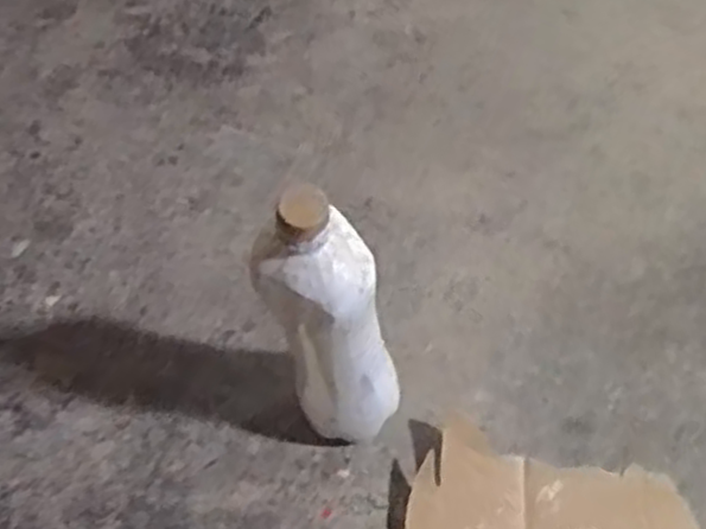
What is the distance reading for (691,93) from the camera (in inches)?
35.23

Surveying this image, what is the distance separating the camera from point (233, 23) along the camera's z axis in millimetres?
1010

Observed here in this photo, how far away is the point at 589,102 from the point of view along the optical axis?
904 millimetres

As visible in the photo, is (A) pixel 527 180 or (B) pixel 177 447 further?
(A) pixel 527 180

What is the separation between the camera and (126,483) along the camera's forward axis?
71.5 cm

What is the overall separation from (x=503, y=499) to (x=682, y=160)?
0.398m

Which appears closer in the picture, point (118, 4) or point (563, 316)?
point (563, 316)

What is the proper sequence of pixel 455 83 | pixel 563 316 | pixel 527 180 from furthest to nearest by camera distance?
1. pixel 455 83
2. pixel 527 180
3. pixel 563 316

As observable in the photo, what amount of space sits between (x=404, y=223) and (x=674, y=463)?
0.326 metres

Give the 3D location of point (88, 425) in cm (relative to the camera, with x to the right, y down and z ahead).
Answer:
(-22.5, 13.8, 74.2)

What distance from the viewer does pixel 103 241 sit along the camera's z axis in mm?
846

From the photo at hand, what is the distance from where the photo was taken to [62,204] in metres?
0.872

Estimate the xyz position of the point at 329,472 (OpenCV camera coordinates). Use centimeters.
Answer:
(-1.9, 17.3, 71.1)

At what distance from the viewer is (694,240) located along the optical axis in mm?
796

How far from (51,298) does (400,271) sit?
0.323 m

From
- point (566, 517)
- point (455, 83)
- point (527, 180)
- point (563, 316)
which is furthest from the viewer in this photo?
point (455, 83)

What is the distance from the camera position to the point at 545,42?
0.953 metres

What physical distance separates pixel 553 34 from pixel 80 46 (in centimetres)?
52.4

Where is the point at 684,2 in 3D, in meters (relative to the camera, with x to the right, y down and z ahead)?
(0.368, -0.290, 0.959)

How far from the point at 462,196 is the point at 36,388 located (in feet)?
1.407

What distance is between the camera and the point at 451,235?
0.817 m

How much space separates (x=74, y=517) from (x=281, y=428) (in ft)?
0.594
